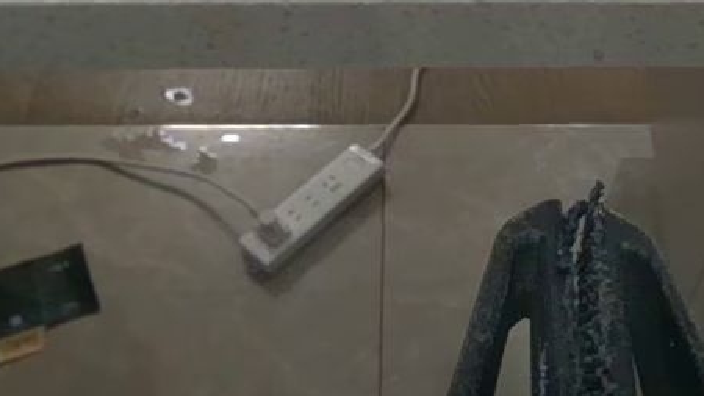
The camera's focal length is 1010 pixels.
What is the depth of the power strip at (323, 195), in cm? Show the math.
Physical size ≈ 22.1 cm
Endpoints: (246, 261), (373, 154)
Size in pixels = sqrt((373 - 246)^2 + (261 - 154)^2) = 166 px
Distance = focal length * physical size / size in pixels = 1010 * 22.1 / 166 = 134.5 cm
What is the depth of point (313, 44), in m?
0.37
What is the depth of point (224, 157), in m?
1.35
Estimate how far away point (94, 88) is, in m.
1.40
